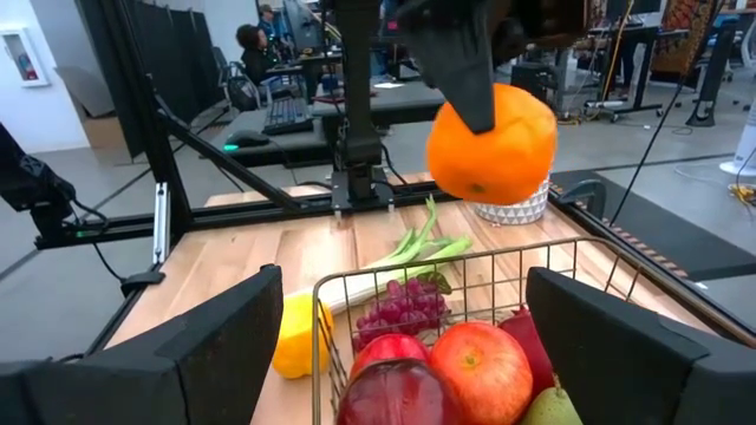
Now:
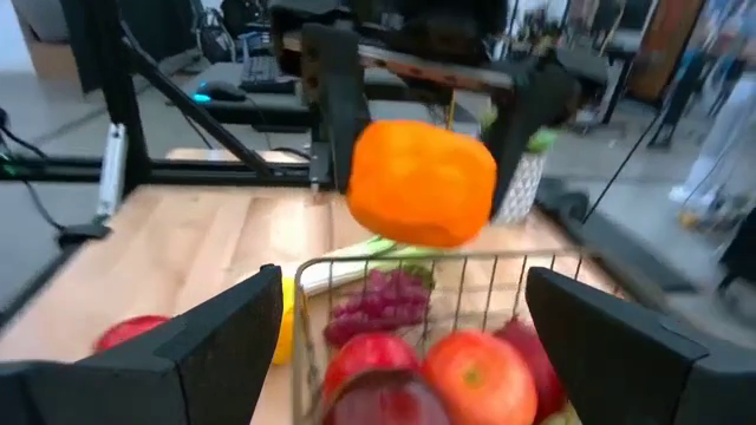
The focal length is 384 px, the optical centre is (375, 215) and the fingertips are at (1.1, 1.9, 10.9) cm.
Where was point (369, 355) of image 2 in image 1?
[382, 351]
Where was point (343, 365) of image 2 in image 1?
[360, 364]
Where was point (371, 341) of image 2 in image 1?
[386, 340]
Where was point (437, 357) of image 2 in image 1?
[440, 346]
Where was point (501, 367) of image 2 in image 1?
[495, 349]
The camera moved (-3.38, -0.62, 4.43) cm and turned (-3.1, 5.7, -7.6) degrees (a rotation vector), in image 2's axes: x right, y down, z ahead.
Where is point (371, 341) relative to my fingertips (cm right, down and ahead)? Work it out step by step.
Same point in image 1: (386, 340)
Lens distortion: small
Corrected for the turn = (386, 340) rotated by (3.1, -5.7, 7.6) degrees = (333, 316)
Shift in x = 333 - 371 = -38 px
Pixels from centre = 333 - 375 = -42 px
Depth = (focal length * move right - pixels from centre * move ahead) / shift = (384 * (-3.38) - (-42) * 4.43) / (-38) = (-1297.92 - (-186.06)) / (-38) = -1111.86 / (-38) = 29.3 cm
Right of the camera = (x - centre x) * depth / focal length = (371 - 375) * 29.3 / 384 = -0.3 cm
Down from the camera = (y - centre y) * depth / focal length = (341 - 215) * 29.3 / 384 = 9.6 cm
From the fingertips = (right, down, depth) - fingertips = (-0.3, 9.6, 29.3) - (1.1, 1.9, 10.9) = (-1.4, 7.7, 18.4) cm
Between the fingers? no
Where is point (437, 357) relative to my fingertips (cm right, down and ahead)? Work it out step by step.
Same point in image 1: (440, 346)
Lens distortion: small
Corrected for the turn = (440, 346) rotated by (3.1, -5.7, 7.6) degrees = (385, 327)
Shift in x = 385 - 437 = -52 px
Pixels from centre = 385 - 375 = 10 px
Depth = (focal length * move right - pixels from centre * move ahead) / shift = (384 * (-3.38) - 10 * 4.43) / (-52) = (-1297.92 - 44.3) / (-52) = -1342.22 / (-52) = 25.8 cm
Right of the camera = (x - centre x) * depth / focal length = (437 - 375) * 25.8 / 384 = 4.2 cm
Down from the camera = (y - centre y) * depth / focal length = (357 - 215) * 25.8 / 384 = 9.5 cm
From the fingertips = (right, down, depth) - fingertips = (4.2, 9.5, 25.8) - (1.1, 1.9, 10.9) = (3.1, 7.6, 14.9) cm
Between the fingers? no
